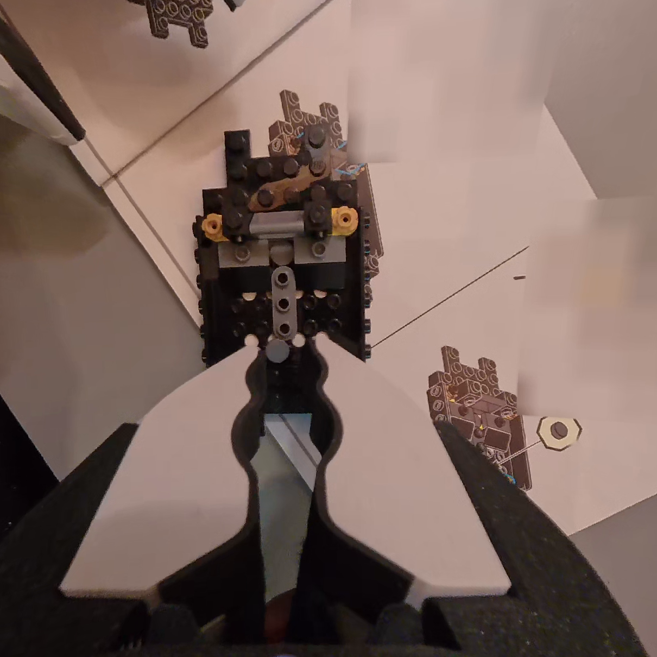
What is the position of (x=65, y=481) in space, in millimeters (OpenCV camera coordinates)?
(-49, 28, 74)

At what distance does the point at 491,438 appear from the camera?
6.05 inches

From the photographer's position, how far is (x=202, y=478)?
0.08 metres

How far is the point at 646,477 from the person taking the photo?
0.506 ft

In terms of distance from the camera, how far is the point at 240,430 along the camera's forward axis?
3.57 inches

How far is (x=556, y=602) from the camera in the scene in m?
0.06

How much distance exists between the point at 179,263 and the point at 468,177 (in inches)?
3.86

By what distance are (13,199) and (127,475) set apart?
128 mm

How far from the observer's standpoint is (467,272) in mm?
151

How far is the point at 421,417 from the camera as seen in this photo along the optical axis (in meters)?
0.10

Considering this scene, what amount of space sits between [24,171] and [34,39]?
4.0 centimetres

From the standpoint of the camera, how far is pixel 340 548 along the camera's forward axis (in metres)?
0.07

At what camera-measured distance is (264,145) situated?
0.15 meters

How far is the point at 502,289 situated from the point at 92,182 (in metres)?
0.14

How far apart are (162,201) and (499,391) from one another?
0.13 meters

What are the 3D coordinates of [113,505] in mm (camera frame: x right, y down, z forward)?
(-37, 31, 69)

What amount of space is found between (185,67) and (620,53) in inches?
5.13

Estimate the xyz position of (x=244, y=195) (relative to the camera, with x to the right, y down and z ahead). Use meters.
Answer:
(-0.026, -0.039, 0.138)
